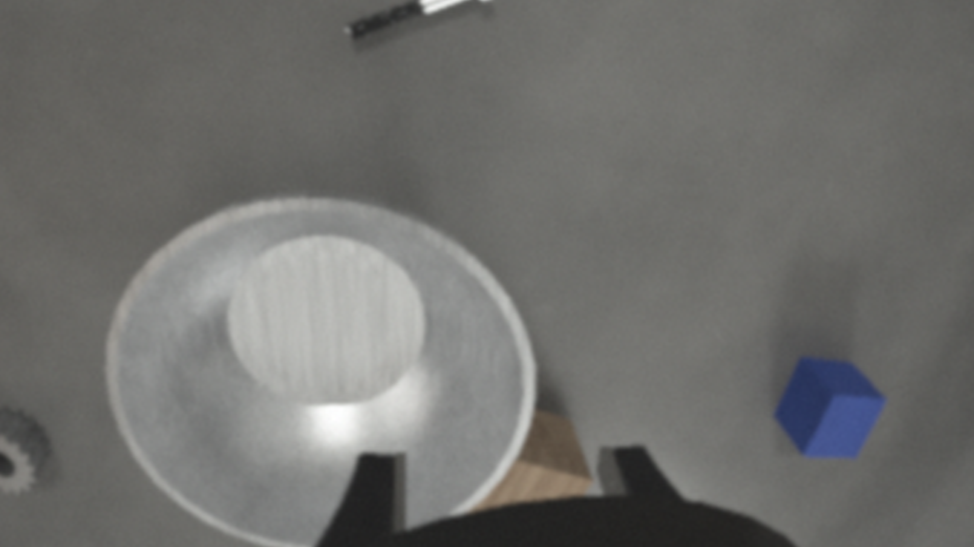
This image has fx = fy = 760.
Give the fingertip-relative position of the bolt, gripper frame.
1.1 cm to the left, 6.7 cm up, 10.3 cm forward.
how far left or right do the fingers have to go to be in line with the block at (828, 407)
12.8 cm to the right.
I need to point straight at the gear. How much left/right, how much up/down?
15.3 cm to the left, 7.4 cm down.
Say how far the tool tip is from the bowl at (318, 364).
About 12.6 cm.
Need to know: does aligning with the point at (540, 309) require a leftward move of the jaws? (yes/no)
No.
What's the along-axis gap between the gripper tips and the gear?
About 9.1 cm.
